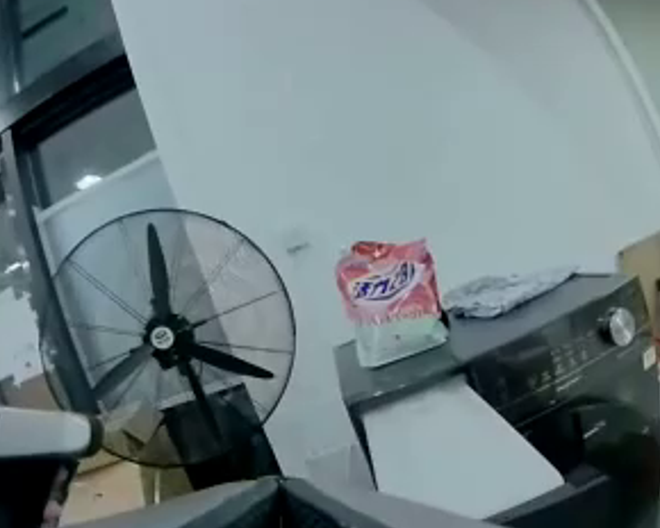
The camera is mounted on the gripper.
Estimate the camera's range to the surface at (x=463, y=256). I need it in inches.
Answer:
52.4 inches
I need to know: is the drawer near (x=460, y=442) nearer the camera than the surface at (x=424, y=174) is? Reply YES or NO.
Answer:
YES
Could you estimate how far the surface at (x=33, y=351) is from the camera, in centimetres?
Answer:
142.3 centimetres
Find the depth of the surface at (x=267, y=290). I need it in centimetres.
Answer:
106.6 centimetres
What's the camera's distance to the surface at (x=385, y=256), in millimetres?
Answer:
778 millimetres
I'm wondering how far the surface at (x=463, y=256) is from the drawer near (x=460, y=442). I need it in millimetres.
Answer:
1047 millimetres
